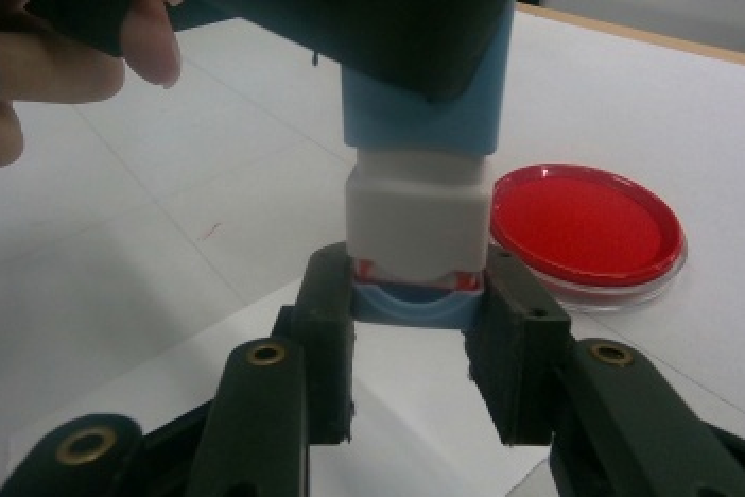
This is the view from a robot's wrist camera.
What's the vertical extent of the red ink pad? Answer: About 1.6 centimeters
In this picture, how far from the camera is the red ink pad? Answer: About 17.8 centimeters
